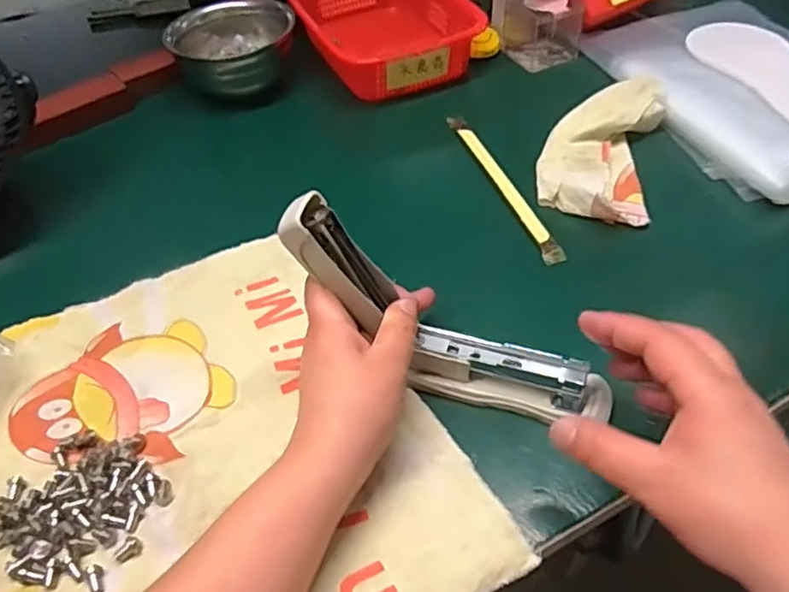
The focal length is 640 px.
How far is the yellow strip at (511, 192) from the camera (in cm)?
52.2
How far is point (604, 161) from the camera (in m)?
0.52
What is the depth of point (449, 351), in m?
0.35
